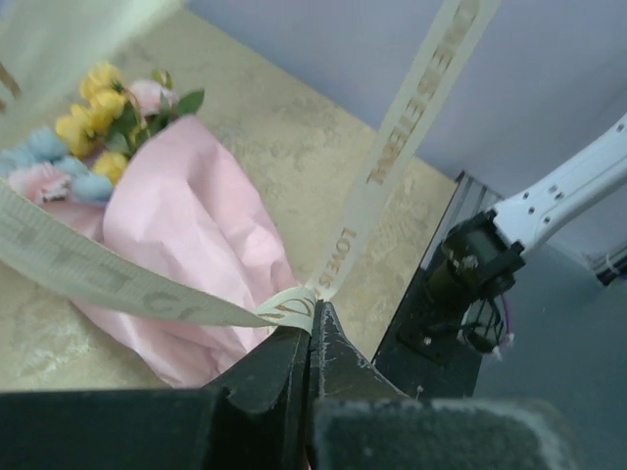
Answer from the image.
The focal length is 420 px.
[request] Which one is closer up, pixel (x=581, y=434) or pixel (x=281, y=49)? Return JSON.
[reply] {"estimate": "pixel (x=581, y=434)"}
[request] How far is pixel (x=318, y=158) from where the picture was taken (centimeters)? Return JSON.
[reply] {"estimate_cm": 67.1}
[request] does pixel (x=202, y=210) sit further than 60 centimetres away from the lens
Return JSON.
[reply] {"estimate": false}
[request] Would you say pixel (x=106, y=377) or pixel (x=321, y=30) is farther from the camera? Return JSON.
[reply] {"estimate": "pixel (x=321, y=30)"}
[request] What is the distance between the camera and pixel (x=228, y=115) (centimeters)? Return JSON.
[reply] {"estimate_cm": 66.7}
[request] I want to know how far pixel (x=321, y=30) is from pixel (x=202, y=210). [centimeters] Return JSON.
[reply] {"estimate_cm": 51.1}
